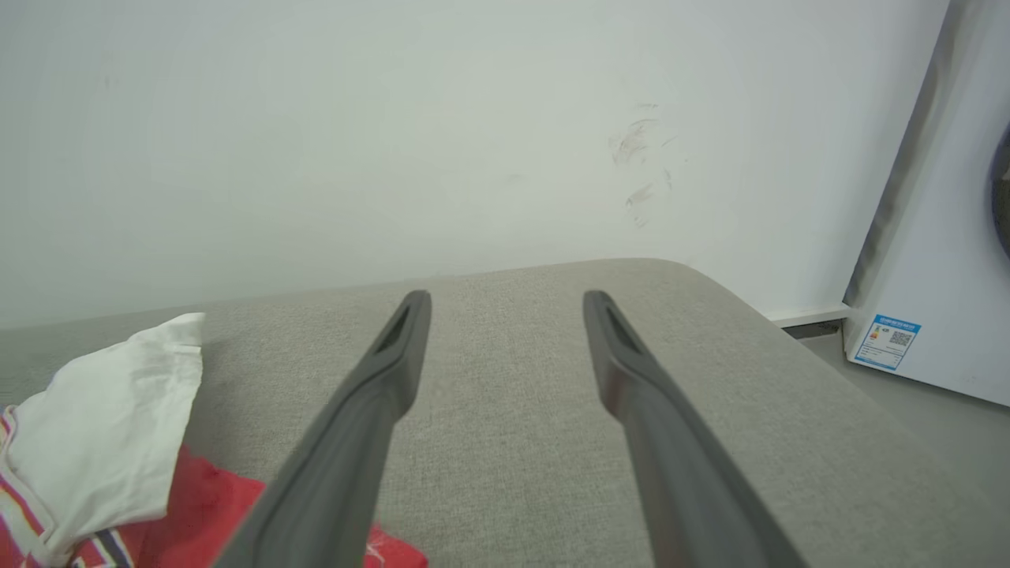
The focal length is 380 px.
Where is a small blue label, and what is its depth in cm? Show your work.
Pixel: (892, 334)
Opposite edges: (867, 332), (906, 351)
Size in pixels = √((906 - 867)² + (351 - 332)²) = 43 px
Real size ≈ 7.8 cm
Distance = focal length × real size / size in pixels = 380 × 7.8 / 43 = 68.9 cm
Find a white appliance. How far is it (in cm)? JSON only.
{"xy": [927, 298], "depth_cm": 64.4}
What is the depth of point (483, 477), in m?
0.223
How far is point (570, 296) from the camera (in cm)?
40.7
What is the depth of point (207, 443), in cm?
24.5
